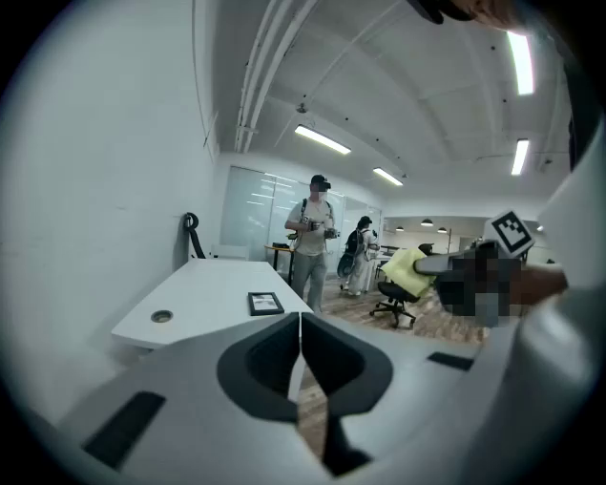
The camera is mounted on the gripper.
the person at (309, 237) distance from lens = 1.53 m
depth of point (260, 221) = 3.04 m
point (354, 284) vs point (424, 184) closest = Point (354, 284)
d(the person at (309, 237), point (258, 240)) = 1.85 m
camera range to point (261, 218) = 3.06 m
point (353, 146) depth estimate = 3.10 m
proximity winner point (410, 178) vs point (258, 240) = Point (258, 240)
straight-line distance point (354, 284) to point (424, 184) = 4.20 m
